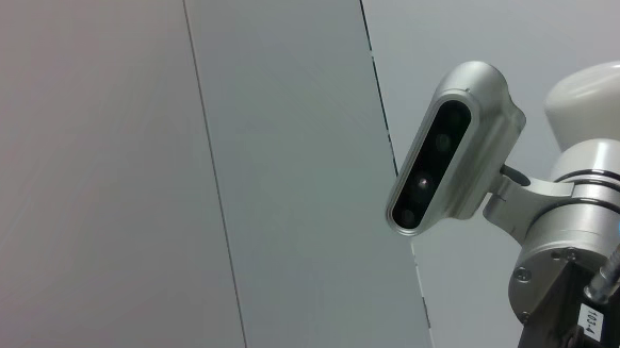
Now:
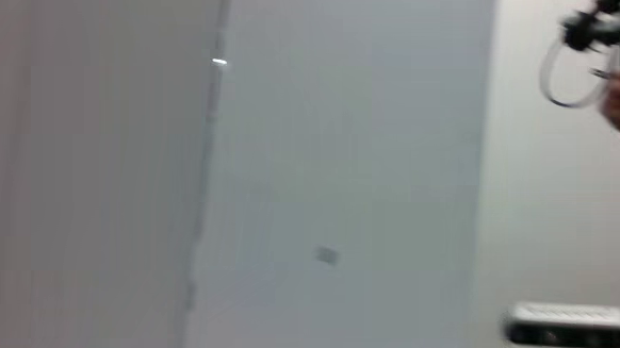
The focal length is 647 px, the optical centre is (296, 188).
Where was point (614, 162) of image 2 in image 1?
out of view
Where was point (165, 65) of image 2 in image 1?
[328, 95]
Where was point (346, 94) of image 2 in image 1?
[521, 60]
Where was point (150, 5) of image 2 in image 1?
[298, 43]
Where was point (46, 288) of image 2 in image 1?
[283, 338]
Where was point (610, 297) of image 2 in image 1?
out of view
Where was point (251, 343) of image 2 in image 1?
out of view
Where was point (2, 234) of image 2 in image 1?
[231, 297]
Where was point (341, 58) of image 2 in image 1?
[503, 25]
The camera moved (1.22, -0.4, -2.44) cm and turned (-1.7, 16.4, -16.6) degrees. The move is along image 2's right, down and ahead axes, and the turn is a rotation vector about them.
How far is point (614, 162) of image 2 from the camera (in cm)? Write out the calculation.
Match in image 1: out of view, so can't triangulate
Estimated depth ~ 130.7 cm
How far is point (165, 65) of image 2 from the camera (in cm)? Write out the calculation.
Match in image 1: (328, 95)
Lens distortion: small
Without the rotation = (328, 95) rotated by (1.7, -16.4, 16.6) degrees = (171, 59)
Disparity in x = 171 - 165 = 6 px, too small to triangulate
Estimated depth ~ 84.9 cm
